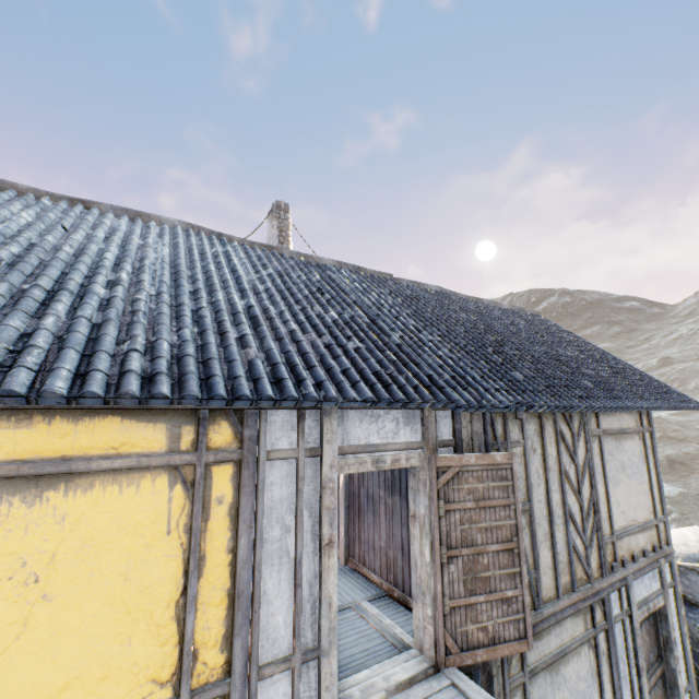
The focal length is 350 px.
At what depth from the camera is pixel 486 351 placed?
5648 mm

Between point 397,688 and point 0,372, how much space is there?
4.38m

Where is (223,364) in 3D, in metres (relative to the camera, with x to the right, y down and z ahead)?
(-1.06, 0.12, 2.94)

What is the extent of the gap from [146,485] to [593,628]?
677 cm

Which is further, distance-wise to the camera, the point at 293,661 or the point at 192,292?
the point at 192,292

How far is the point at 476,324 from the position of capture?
7.15 metres

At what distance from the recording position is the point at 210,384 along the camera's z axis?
260 cm

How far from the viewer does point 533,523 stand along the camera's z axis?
5.01 metres

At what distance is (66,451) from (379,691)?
361 cm

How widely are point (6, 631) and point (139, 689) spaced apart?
0.99 m

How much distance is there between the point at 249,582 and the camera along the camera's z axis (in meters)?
2.99

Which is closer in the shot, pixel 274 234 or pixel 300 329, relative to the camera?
pixel 300 329

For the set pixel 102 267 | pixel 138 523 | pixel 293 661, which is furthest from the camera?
pixel 102 267

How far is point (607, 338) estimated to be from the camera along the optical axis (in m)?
79.8

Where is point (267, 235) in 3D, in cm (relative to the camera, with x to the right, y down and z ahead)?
(-250, -346, 1060)

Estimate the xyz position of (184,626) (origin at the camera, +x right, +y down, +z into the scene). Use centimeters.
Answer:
(-129, 216, 272)

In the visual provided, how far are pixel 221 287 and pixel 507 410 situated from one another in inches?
150

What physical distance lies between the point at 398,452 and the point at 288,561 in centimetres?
158

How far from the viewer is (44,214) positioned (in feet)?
14.9

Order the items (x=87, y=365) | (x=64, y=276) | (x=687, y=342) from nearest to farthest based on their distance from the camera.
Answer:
1. (x=87, y=365)
2. (x=64, y=276)
3. (x=687, y=342)

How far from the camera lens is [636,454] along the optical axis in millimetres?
7004

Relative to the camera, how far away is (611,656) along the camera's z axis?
546 centimetres

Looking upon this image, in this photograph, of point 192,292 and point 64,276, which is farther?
point 192,292
